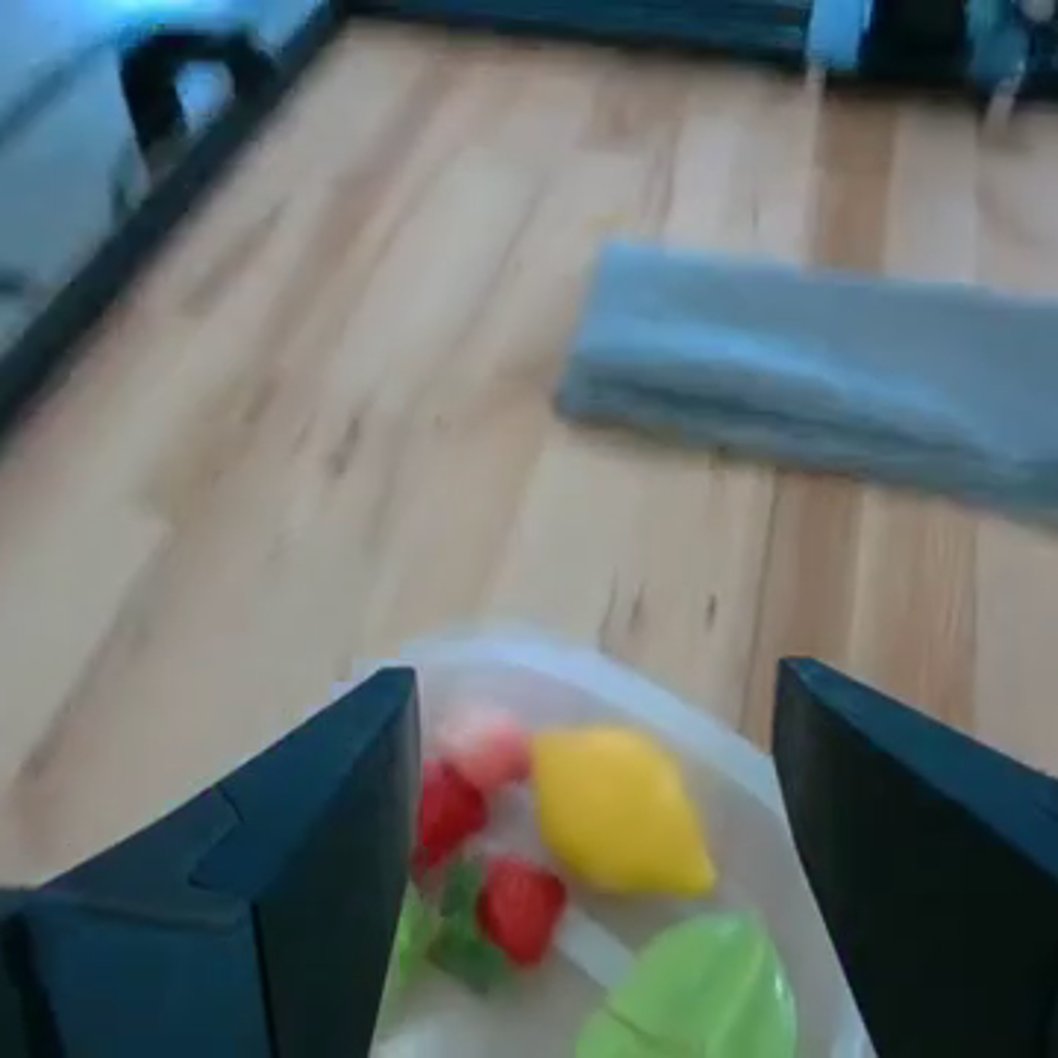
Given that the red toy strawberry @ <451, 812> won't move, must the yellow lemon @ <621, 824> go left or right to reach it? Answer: left
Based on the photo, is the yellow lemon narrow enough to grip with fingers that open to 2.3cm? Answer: nope
